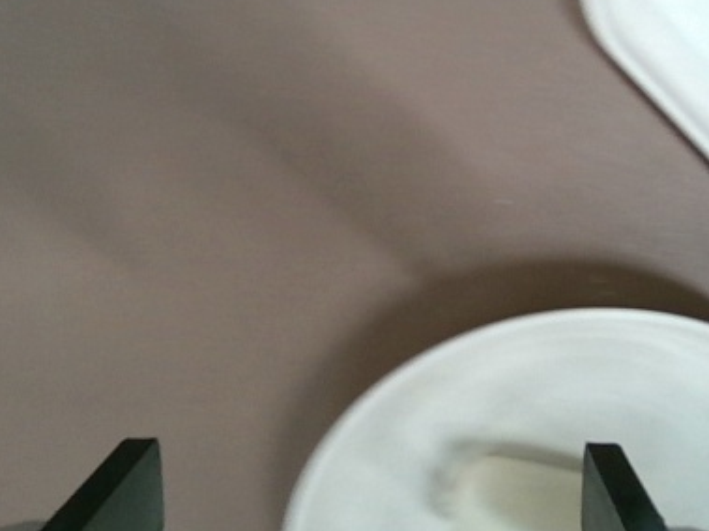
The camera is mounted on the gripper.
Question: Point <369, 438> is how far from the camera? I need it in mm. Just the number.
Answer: 248

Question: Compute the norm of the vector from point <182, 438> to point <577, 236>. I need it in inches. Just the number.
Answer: 6.1

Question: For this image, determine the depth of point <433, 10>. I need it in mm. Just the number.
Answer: 208

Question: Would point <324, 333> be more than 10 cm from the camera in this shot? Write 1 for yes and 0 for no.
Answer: 1

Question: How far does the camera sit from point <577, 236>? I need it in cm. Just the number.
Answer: 22.8

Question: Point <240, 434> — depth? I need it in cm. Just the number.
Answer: 26.6

